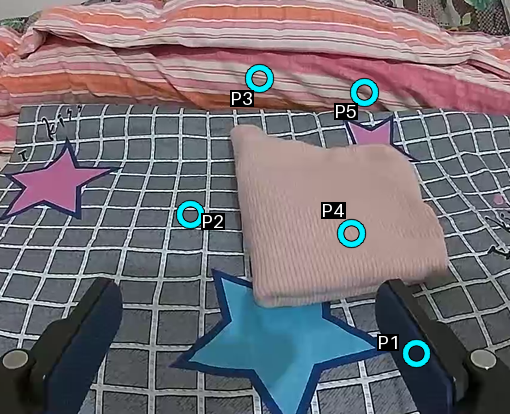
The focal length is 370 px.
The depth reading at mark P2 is 17 in.
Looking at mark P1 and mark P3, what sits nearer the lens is mark P1.
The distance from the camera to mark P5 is 22 in.
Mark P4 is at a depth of 13 in.
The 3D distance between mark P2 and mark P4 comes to 7 in.
